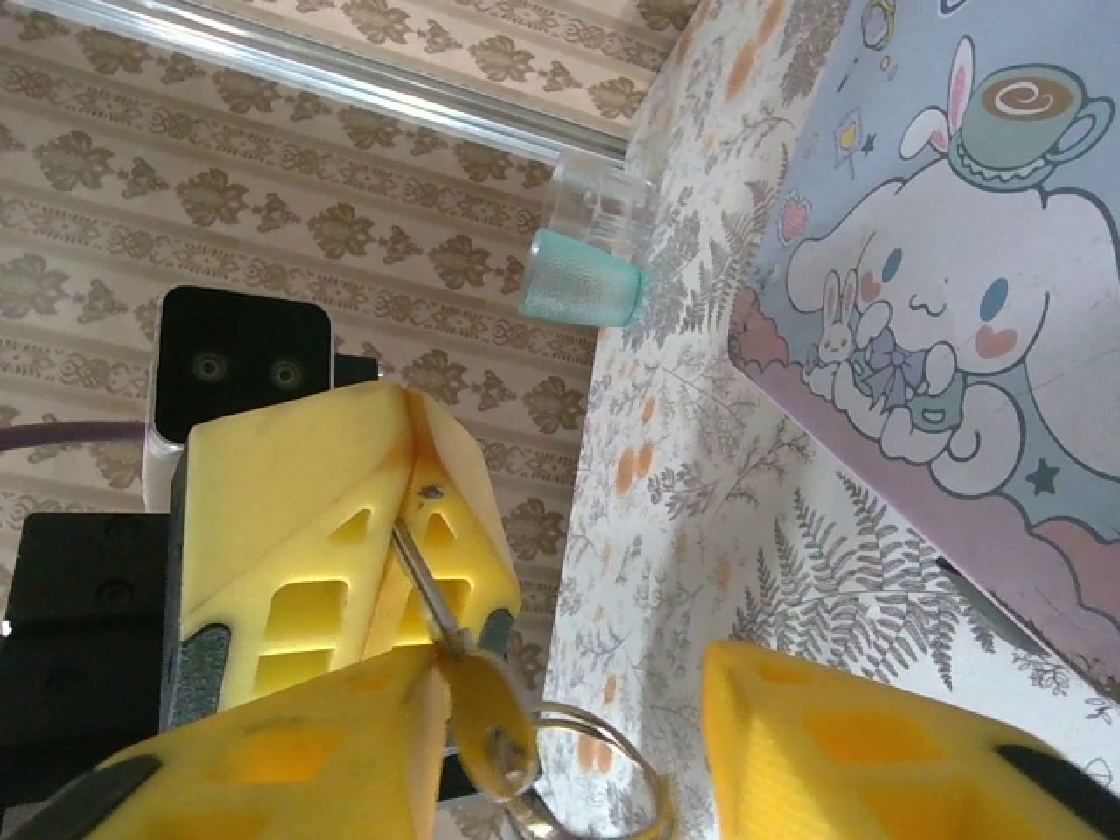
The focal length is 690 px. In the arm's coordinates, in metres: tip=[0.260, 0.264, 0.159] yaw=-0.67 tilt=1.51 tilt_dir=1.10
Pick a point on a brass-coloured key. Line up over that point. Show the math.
Brass-coloured key: at (496, 735)
Going straight down, the gripper lands at: (573, 679)
Gap right in the image ~ -0.013 m
Gap up in the image ~ -0.001 m
Image right, in the arm's axes = (cos(yaw), sin(yaw)) = (cos(-0.67), sin(-0.67)) = (0.784, -0.621)
Image up, in the arm's axes = (-sin(yaw), cos(yaw)) = (0.621, 0.784)
Move = gap right * image right + gap up * image up = -0.013 * (0.784, -0.621) + (-0.001) * (0.621, 0.784) = (-0.011, 0.007) m
New position = tip + move = (0.260, 0.264) + (-0.011, 0.007) = (0.249, 0.271) m
Length of the move = sqrt((-0.011)**2 + 0.007**2) = 0.013 m
Lined up before moving (within 0.02 m)? 0.013 < 0.02, so yes
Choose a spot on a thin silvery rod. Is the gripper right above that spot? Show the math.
Thin silvery rod: at (426, 587)
Going straight down, the gripper lands at: (573, 679)
Gap right in the image ~ 0.001 m
Gap up in the image ~ 0.011 m
Image right, in the arm's axes = (cos(yaw), sin(yaw)) = (cos(-0.67), sin(-0.67)) = (0.784, -0.621)
Image up, in the arm's axes = (-sin(yaw), cos(yaw)) = (0.621, 0.784)
Move = gap right * image right + gap up * image up = 0.001 * (0.784, -0.621) + 0.011 * (0.621, 0.784) = (0.008, 0.008) m
New position = tip + move = (0.260, 0.264) + (0.008, 0.008) = (0.268, 0.272) m
Length of the move = sqrt(0.008**2 + 0.008**2) = 0.011 m
Lined up (within 0.02 m)? 0.011 < 0.02, so yes
